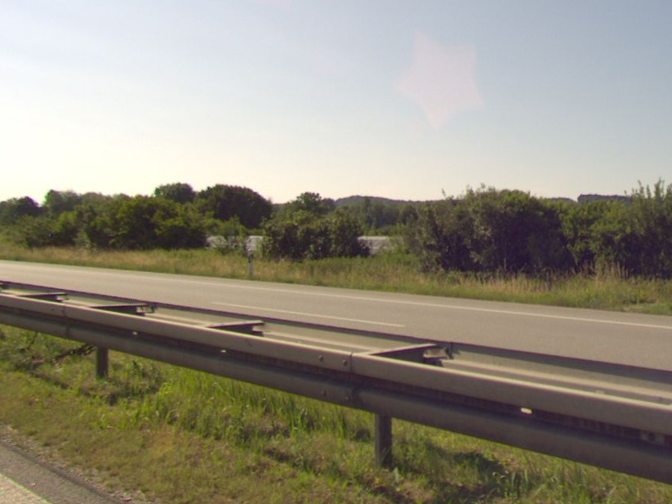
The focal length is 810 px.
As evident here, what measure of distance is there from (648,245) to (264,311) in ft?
56.3

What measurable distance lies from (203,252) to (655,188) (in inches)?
1251

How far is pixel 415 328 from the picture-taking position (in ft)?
42.8

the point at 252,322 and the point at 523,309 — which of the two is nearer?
the point at 252,322

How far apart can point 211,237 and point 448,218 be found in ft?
86.4

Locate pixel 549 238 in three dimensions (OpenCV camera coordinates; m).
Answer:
(8.68, -0.52, 32.30)

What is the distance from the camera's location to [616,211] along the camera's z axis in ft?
95.2

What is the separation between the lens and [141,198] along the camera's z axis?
58965mm

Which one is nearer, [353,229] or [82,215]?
[353,229]

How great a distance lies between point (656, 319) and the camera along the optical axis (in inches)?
593

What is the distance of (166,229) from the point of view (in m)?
54.9

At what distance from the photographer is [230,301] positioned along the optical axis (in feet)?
62.6

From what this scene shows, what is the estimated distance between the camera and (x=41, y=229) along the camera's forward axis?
244 feet

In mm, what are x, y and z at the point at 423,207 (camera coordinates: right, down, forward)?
(3969, -1958, 36741)

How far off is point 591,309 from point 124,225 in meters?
44.3

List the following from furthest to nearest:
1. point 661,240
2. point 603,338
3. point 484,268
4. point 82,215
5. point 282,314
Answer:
point 82,215
point 484,268
point 661,240
point 282,314
point 603,338

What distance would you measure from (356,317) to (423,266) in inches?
852

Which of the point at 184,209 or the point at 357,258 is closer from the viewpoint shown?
the point at 357,258

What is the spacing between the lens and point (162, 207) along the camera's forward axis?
5774 cm

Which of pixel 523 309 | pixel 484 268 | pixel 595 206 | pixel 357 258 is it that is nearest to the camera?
pixel 523 309

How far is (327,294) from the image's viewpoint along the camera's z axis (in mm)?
22127

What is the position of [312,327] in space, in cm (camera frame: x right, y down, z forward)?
(-33, 116, 1337)

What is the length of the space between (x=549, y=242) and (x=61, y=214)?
164 feet
